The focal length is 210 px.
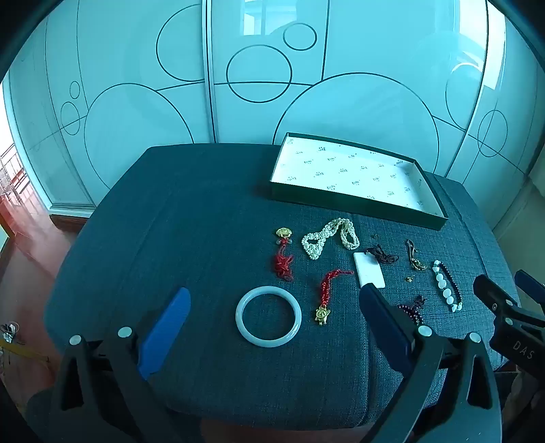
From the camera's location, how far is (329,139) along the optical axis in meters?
0.43

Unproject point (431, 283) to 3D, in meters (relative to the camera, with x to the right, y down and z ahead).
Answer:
(0.227, 0.079, 0.234)

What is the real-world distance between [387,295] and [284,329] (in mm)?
135

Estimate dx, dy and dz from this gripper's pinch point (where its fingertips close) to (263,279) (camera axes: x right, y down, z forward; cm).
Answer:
(-1.4, 2.4, 11.0)

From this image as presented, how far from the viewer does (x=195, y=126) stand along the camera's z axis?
476 mm

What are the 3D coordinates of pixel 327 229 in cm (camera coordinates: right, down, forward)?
(7.3, 0.0, 29.0)

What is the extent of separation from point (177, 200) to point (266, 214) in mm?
157

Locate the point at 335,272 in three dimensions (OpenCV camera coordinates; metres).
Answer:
(0.067, 0.049, 0.224)

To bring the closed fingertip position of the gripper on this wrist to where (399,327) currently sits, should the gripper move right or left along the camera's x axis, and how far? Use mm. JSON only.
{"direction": "right", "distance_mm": 50}

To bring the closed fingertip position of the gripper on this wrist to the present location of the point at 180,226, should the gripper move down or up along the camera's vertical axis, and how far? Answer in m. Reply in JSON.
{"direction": "up", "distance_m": 0.039}

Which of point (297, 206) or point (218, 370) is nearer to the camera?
point (218, 370)

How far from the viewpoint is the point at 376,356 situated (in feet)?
0.57

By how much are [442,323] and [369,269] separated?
0.14 metres

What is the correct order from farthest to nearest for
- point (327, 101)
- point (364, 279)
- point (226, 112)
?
point (226, 112) > point (327, 101) > point (364, 279)

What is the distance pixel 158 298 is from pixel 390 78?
0.60 m

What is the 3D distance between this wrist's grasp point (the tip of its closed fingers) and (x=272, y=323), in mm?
99

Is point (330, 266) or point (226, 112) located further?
point (226, 112)

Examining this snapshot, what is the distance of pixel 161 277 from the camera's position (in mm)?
233

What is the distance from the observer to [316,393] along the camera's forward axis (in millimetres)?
153

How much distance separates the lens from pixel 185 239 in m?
0.28

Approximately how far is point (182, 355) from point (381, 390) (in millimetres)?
213

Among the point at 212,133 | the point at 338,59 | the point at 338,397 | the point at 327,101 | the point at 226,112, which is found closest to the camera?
the point at 338,397

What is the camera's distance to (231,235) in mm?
283

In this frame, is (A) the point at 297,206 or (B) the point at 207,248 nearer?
(B) the point at 207,248

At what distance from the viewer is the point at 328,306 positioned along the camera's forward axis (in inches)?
8.59

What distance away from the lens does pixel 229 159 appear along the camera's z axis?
1.367 ft

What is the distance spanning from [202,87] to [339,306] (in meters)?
0.52
